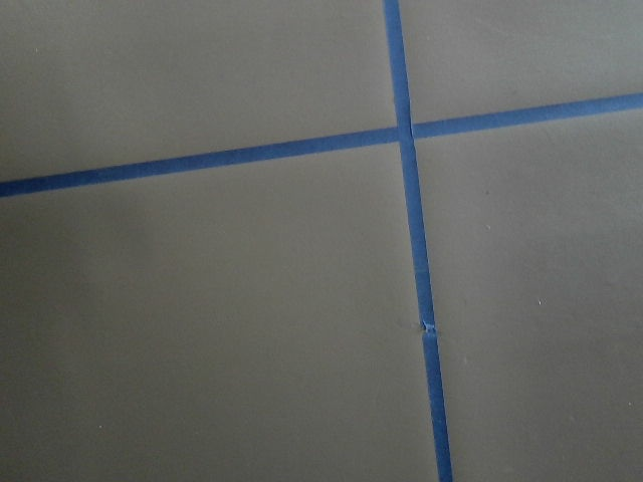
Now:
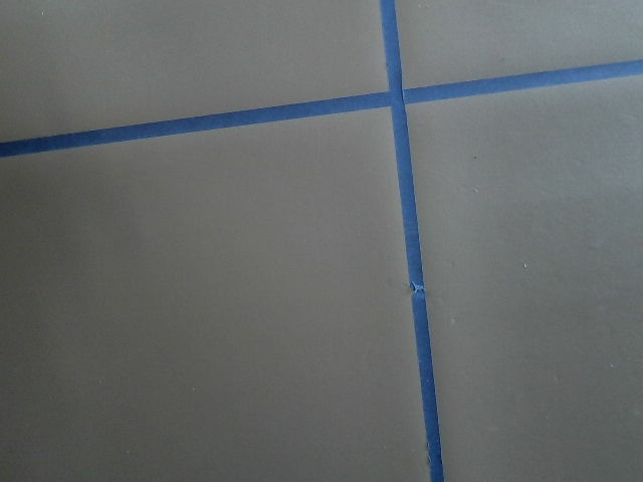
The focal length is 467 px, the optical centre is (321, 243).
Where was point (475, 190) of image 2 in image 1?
[487, 226]
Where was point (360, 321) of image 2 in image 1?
[369, 362]
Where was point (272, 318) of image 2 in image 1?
[279, 360]
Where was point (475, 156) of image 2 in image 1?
[487, 191]
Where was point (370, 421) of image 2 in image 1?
[380, 463]
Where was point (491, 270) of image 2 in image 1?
[505, 308]
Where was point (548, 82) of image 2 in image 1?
[562, 115]
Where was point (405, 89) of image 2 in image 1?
[414, 124]
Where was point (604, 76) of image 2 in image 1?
[620, 108]
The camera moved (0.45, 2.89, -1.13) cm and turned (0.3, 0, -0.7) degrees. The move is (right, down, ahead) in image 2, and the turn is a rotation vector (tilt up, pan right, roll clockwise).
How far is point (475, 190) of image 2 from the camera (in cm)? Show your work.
Same point in image 1: (487, 226)
Lens distortion: small
With the camera's turn undone = (487, 226) rotated by (-0.3, 0, 0.7) degrees = (487, 230)
Parallax in y = 230 - 190 = 40 px
Pixels from centre = 230 - 243 = -13 px
Depth = (focal length * move down - pixels from centre * move ahead) / parallax = (467 * 2.89 - (-13) * (-1.13)) / 40 = (1349.63 - 14.69) / 40 = 1334.94 / 40 = 33.4 cm
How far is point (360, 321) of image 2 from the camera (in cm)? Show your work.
Same point in image 1: (369, 362)
Lens distortion: small
With the camera's turn undone = (369, 362) rotated by (-0.3, 0, 0.7) degrees = (368, 365)
Parallax in y = 365 - 321 = 44 px
Pixels from centre = 365 - 243 = 122 px
Depth = (focal length * move down - pixels from centre * move ahead) / parallax = (467 * 2.89 - 122 * (-1.13)) / 44 = (1349.63 - (-137.86)) / 44 = 1487.49 / 44 = 33.8 cm
